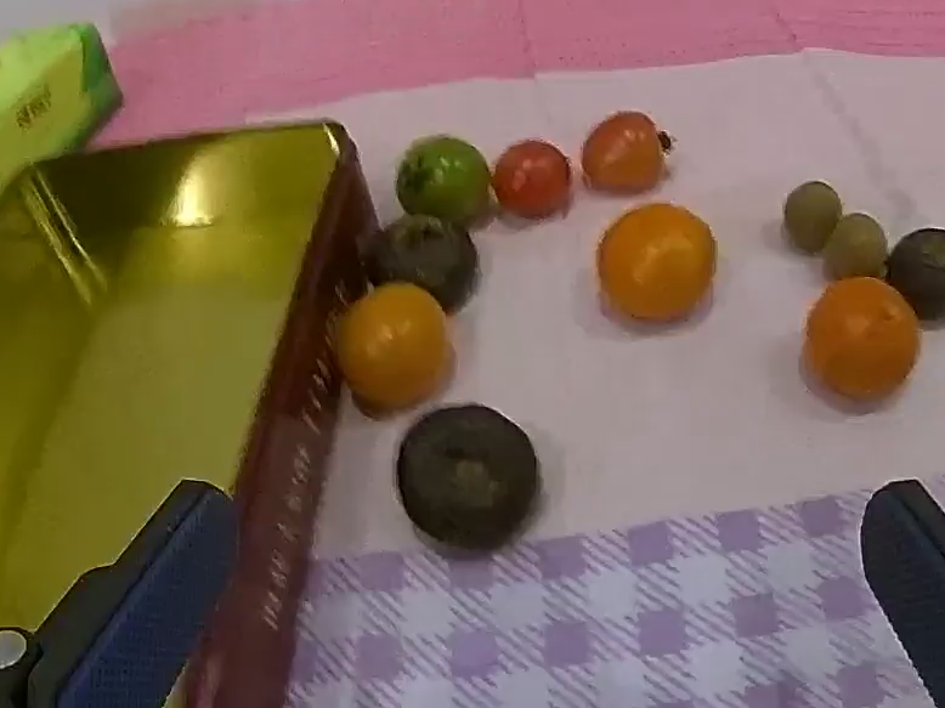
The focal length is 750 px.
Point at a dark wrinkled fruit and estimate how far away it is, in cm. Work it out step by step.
Pixel: (469, 466)
Endpoints: (468, 405), (468, 550)
Size in pixels = 550 - 405 = 145 px
True size ≈ 3.9 cm
Distance = focal length · true size / size in pixels = 750 · 3.9 / 145 = 20.2 cm
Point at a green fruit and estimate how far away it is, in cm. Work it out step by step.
Pixel: (442, 171)
Endpoints: (399, 167), (489, 188)
Size in pixels = √((489 - 399)² + (188 - 167)²) = 92 px
True size ≈ 3.5 cm
Distance = focal length · true size / size in pixels = 750 · 3.5 / 92 = 28.5 cm
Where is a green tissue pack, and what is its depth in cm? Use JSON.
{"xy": [44, 89], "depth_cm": 34.0}
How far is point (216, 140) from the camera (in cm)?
27.7
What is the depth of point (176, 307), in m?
0.27
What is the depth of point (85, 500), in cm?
21.3
